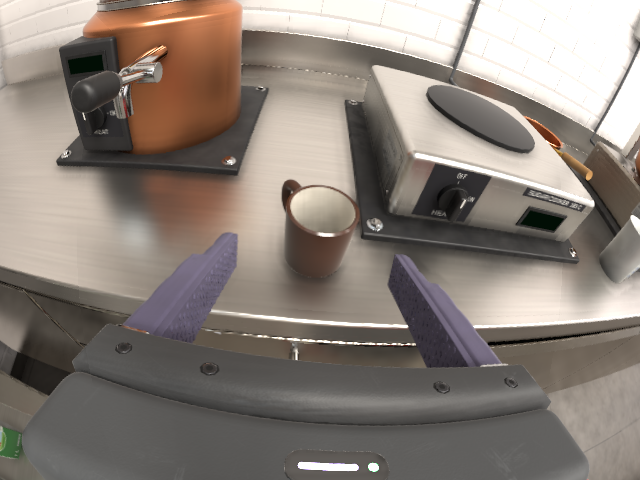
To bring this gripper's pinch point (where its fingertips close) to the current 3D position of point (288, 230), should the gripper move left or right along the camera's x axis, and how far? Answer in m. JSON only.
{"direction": "left", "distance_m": 0.025}

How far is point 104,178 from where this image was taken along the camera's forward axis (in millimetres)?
363

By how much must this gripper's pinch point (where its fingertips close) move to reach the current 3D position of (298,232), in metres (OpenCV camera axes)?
(-0.015, -0.020, 0.059)

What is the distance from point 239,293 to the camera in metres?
0.289

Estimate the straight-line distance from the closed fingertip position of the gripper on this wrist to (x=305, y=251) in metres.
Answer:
0.073

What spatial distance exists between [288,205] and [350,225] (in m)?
0.058

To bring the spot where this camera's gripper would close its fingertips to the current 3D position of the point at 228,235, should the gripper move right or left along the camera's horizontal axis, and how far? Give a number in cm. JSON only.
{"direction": "left", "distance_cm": 5.5}

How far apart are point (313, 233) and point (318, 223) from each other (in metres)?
0.079

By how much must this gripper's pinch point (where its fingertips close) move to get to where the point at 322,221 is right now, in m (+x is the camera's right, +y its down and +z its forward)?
(0.006, -0.034, 0.127)

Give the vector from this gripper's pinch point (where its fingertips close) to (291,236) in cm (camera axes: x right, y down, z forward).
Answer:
(-2.3, -1.7, 7.2)

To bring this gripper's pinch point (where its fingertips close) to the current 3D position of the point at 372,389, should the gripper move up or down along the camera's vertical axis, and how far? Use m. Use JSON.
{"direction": "down", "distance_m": 0.022}

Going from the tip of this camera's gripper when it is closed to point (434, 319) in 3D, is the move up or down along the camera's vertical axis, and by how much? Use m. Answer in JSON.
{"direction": "down", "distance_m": 0.022}

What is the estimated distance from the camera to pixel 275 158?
44.0cm

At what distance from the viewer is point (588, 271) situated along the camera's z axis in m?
0.400

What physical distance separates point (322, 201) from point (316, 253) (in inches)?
2.48

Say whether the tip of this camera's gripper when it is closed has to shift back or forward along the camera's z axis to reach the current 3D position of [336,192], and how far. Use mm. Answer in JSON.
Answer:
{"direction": "forward", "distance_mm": 94}

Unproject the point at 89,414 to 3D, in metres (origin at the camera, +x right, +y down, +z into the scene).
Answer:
(-0.046, 0.035, 0.042)

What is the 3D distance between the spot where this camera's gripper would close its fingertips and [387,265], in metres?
0.156

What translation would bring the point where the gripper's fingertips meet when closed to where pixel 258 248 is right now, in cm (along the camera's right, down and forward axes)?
(-6.3, -0.5, 12.1)

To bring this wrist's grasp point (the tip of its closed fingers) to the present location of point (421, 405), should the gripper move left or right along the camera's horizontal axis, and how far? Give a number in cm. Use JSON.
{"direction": "right", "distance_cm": 2.7}
